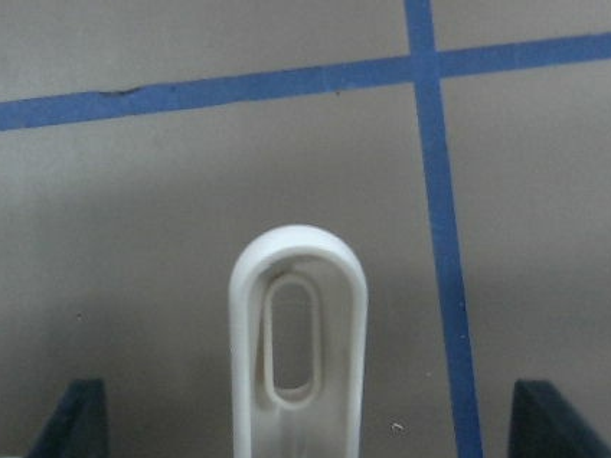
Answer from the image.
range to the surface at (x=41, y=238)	9.1 inches.
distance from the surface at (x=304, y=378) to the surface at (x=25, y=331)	4.0 inches.
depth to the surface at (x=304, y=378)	9.5 inches.
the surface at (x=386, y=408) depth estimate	9.7 inches.
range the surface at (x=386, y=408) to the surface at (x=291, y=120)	4.4 inches.
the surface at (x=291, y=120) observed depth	9.5 inches.
